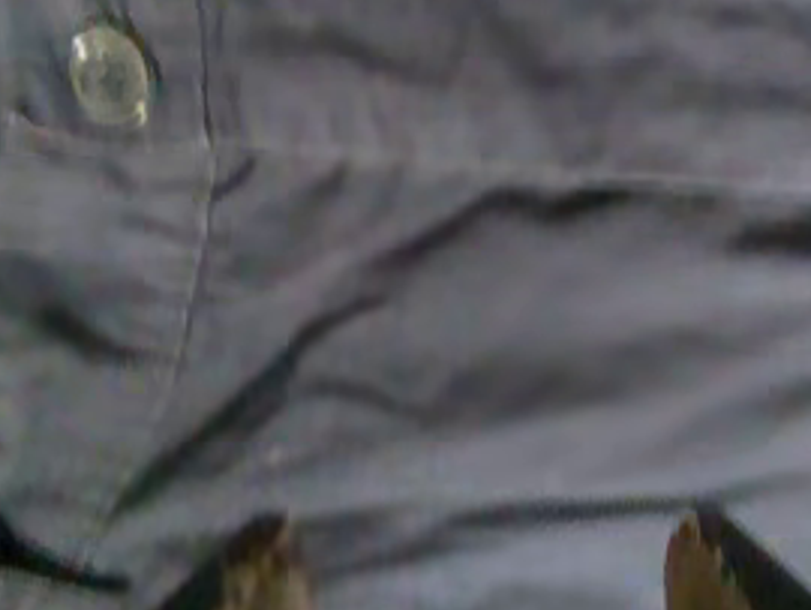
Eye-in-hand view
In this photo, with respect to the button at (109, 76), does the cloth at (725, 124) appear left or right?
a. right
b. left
a.

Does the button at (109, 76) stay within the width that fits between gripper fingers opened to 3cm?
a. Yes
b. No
a.

